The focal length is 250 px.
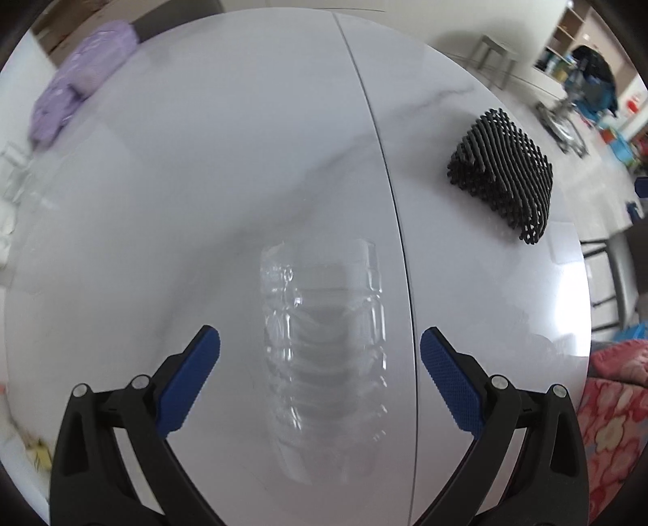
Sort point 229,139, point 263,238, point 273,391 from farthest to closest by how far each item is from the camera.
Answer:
point 229,139, point 263,238, point 273,391

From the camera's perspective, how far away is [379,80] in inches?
8.15

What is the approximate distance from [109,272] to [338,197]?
20.8cm

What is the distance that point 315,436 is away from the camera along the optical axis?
0.134m

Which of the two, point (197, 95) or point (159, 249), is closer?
point (159, 249)

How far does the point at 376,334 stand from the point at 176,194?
0.188 meters

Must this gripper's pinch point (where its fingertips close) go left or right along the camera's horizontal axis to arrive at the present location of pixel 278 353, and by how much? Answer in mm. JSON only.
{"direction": "left", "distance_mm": 25}

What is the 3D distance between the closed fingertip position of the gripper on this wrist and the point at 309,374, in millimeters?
38

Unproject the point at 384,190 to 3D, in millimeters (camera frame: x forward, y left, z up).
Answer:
(173, -48, 53)

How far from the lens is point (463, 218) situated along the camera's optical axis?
168 mm

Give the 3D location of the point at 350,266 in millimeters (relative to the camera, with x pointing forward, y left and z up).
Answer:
(161, -20, -2)

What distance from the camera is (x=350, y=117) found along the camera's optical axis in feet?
0.631

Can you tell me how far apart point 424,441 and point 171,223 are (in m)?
0.251

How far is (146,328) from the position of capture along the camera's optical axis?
6.01 inches

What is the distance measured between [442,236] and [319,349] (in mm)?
116

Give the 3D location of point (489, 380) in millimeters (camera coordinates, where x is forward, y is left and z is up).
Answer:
(64, -58, -40)

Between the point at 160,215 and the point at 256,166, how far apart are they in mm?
91

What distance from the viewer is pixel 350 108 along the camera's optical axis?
19.5 centimetres

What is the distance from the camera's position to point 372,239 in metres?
0.165

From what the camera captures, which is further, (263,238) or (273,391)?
(263,238)

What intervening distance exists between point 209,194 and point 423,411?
22.4 cm

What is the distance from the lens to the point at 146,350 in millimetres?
149

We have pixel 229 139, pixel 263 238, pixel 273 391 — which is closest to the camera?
pixel 273 391

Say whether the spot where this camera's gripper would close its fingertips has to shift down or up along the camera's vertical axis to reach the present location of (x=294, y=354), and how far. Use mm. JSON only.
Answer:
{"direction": "down", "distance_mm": 22}

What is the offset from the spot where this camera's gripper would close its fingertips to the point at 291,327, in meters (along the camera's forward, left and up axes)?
(0.022, 0.017, -0.005)

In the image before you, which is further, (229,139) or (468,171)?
(229,139)

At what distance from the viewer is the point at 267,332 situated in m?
0.152
